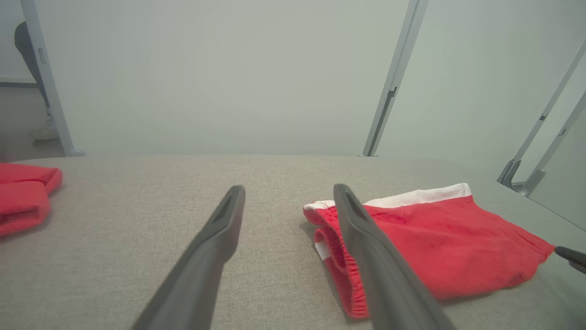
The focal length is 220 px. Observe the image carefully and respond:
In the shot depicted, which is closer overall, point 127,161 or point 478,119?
point 127,161

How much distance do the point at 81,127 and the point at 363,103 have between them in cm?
85.2

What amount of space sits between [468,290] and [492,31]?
994 millimetres

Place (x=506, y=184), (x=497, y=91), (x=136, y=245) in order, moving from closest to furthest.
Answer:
(x=136, y=245), (x=497, y=91), (x=506, y=184)

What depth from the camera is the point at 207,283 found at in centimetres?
6.4

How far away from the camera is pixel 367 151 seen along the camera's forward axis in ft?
2.941

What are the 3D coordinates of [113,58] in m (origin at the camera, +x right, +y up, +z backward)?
(-0.441, 0.285, -0.533)

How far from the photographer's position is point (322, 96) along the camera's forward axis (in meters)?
0.729

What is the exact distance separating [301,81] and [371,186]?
0.440 meters

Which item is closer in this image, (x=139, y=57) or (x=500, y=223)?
(x=500, y=223)

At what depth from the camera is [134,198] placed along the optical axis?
10.80 inches

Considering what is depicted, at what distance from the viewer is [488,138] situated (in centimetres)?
104.3

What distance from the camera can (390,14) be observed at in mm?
654

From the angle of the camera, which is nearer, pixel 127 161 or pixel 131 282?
pixel 131 282

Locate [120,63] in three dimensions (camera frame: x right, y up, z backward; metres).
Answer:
(-0.430, 0.276, -0.543)

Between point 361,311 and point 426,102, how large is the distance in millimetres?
895

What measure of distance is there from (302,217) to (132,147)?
0.620 meters

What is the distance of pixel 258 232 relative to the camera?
0.827 feet

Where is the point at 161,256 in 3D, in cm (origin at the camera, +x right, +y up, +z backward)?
(-12.3, -7.7, -20.8)

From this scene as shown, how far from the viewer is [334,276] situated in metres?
0.214

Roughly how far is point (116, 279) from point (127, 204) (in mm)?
108

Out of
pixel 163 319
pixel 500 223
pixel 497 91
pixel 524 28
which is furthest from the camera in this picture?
pixel 497 91

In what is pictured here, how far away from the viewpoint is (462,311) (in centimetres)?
20.7
